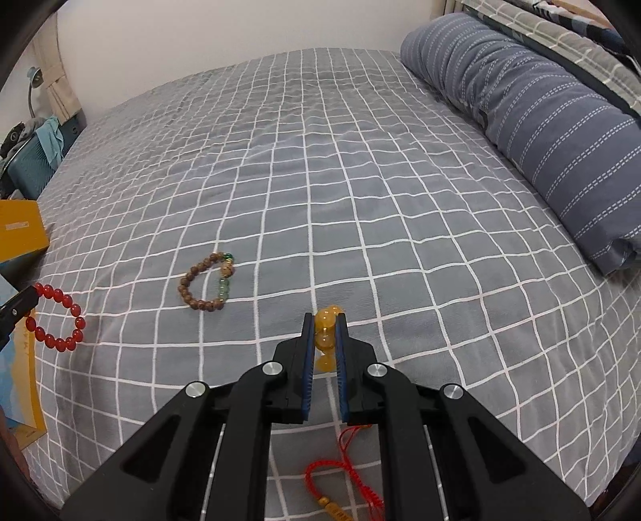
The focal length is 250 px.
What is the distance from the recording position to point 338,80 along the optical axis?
1.849ft

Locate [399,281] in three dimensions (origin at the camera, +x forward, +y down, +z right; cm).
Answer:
(20.2, 1.7, 6.1)

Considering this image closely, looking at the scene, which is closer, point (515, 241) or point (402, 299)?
point (402, 299)

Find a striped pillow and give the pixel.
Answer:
(561, 132)

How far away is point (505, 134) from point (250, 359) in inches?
18.98

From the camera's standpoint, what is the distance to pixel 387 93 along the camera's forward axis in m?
0.51

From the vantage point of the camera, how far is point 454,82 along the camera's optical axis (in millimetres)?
399

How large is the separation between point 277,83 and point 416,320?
69.7 centimetres

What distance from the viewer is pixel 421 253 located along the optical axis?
8.63 inches

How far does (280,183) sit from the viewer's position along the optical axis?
29.7cm

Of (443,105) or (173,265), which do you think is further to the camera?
(443,105)

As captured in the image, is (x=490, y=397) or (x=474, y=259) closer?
(x=490, y=397)

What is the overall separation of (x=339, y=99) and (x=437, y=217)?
16.30 inches

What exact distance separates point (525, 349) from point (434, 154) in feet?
1.00

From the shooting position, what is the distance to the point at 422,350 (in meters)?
0.17

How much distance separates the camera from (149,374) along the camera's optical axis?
153 millimetres

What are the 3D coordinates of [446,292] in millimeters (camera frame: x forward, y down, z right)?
(193, 27, 102)

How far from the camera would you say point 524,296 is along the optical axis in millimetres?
177
